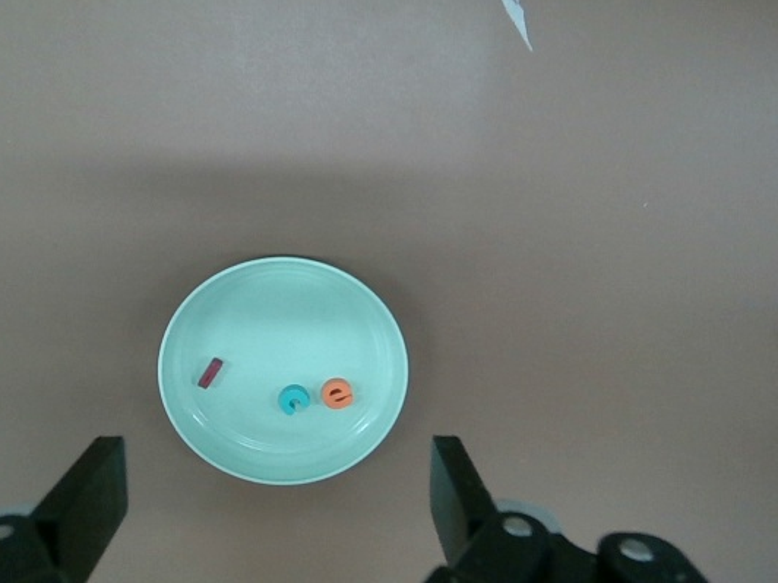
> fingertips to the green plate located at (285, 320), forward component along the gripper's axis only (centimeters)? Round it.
around 29 centimeters
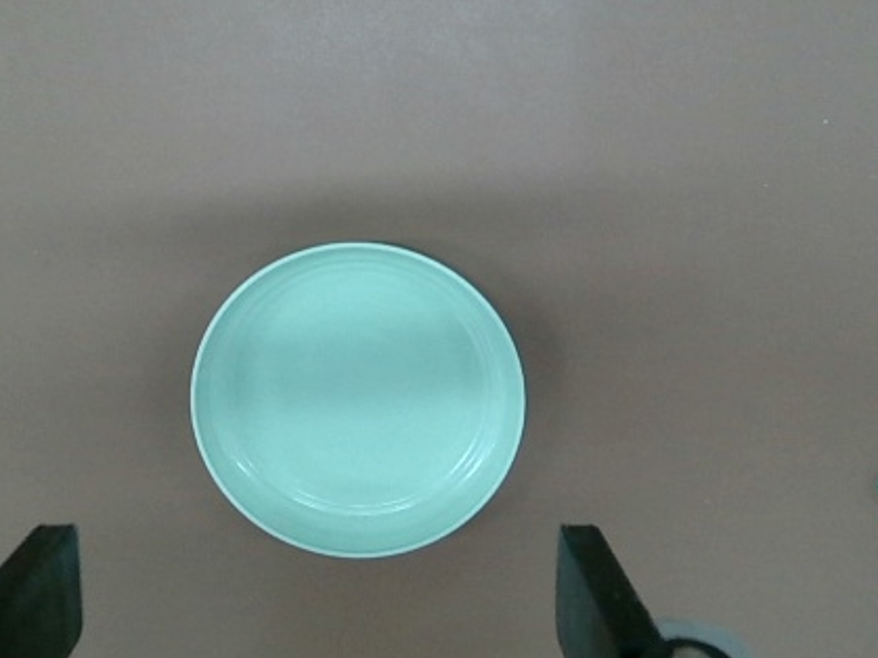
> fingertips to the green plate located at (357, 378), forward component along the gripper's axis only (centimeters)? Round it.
around 33 centimeters
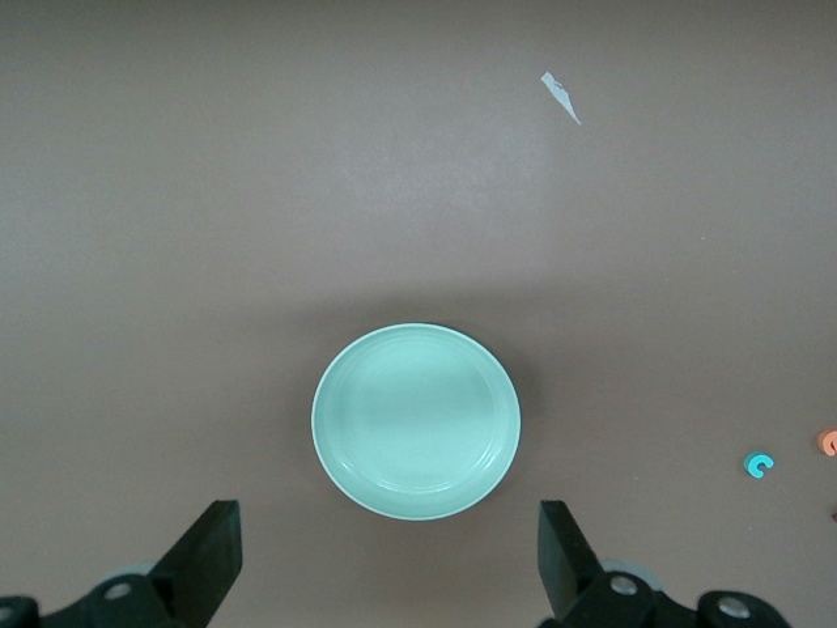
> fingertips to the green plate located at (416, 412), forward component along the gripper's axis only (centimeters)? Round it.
around 33 centimeters
